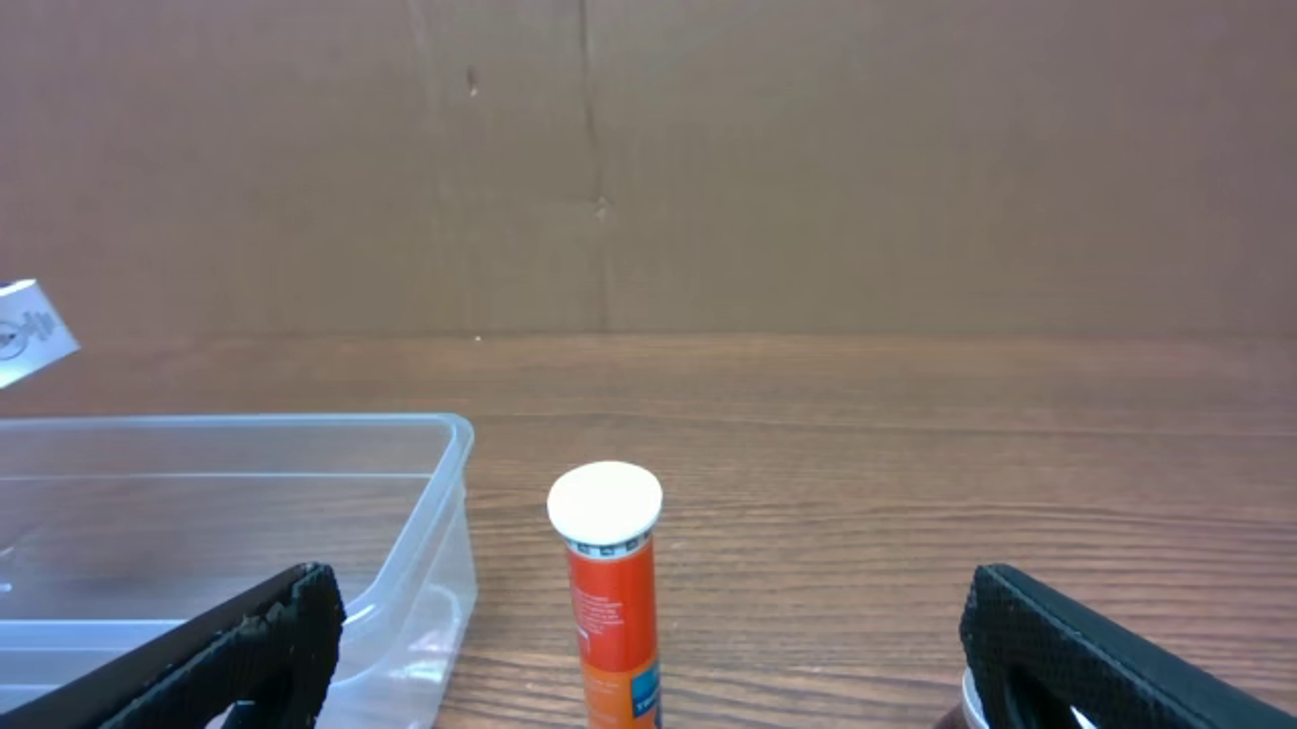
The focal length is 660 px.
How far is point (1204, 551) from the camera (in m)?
0.348
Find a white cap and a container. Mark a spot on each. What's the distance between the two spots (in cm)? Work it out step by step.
White cap: pixel (604, 497), depth ≈ 19.9 cm
Container: pixel (165, 507), depth ≈ 36.7 cm
Offset across the image ≈ 26.1 cm
Depth offset = 36.7 − 19.9 = 16.8 cm
Total distance = √(offset across the image² + depth offset²) = √(26.1² + 16.8²) = 31.0 cm
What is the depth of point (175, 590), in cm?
35.6
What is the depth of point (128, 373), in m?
0.613
